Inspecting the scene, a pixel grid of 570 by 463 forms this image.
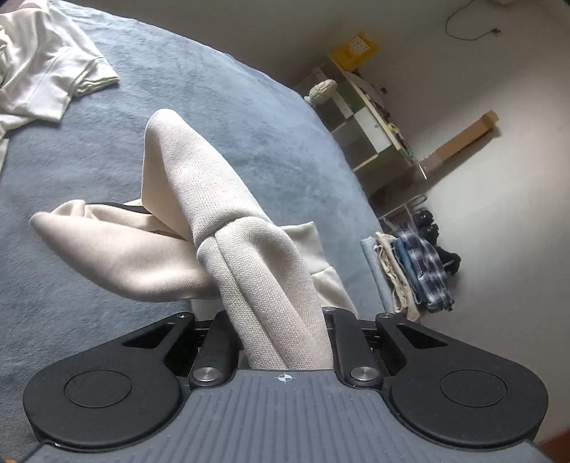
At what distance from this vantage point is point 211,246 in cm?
8.7

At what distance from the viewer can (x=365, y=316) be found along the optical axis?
522 mm

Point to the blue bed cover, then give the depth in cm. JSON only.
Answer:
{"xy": [249, 107], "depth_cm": 57.5}

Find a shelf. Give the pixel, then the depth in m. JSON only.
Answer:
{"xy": [371, 121], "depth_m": 1.311}

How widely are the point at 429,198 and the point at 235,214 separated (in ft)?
5.783

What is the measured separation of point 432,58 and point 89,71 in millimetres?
2025

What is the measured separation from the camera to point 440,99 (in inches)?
55.68

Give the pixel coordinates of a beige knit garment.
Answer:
(221, 199)

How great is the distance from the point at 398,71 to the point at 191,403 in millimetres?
2097

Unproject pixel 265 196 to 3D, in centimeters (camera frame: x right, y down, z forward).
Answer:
(-3.6, -6.5, 45.8)

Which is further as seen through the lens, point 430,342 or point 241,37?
point 241,37

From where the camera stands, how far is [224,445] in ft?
0.128

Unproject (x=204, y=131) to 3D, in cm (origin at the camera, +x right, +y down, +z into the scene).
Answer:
(-14.0, -17.6, 41.9)

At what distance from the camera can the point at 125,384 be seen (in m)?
0.051

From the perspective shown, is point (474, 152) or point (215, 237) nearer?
point (215, 237)

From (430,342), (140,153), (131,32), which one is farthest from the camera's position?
(131,32)

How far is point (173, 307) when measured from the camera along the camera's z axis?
0.247m

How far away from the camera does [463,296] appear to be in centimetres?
144.2

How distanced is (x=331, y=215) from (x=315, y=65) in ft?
4.500

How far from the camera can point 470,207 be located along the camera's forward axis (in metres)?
1.397
